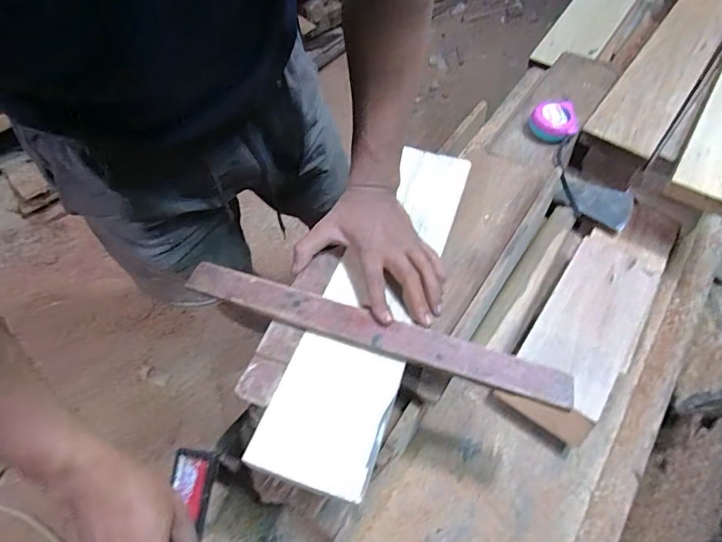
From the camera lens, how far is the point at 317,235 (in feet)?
1.695

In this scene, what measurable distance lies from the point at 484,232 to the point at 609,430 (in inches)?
11.16

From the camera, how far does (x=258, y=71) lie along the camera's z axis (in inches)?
18.31

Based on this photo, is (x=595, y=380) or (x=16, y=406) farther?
(x=595, y=380)

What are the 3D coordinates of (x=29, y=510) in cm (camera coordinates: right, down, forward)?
(-74.9, 53.9, 110.1)

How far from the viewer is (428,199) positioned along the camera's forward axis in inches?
23.11

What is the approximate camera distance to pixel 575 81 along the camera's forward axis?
0.789m

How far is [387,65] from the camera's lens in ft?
1.486

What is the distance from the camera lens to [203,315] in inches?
50.65

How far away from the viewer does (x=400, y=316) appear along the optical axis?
1.574 ft

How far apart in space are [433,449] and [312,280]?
24.0 cm

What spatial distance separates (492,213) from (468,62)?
4.907 feet

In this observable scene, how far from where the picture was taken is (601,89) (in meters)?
0.755

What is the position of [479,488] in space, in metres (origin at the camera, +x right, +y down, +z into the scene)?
(0.132, 0.240, 0.522)

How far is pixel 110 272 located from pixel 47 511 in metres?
0.665

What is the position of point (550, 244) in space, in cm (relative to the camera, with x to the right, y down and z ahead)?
(27.0, -3.8, 65.0)

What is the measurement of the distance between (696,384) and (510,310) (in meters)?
0.367

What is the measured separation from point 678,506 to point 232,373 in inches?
40.92

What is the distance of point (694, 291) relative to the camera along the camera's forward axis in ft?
2.171

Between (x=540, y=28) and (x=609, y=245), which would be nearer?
(x=609, y=245)

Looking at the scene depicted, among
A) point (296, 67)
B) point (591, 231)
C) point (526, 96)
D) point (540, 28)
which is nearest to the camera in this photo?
point (296, 67)

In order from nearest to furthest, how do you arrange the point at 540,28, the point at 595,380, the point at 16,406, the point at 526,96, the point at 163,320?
1. the point at 16,406
2. the point at 595,380
3. the point at 526,96
4. the point at 163,320
5. the point at 540,28

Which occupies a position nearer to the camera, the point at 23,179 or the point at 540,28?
the point at 23,179
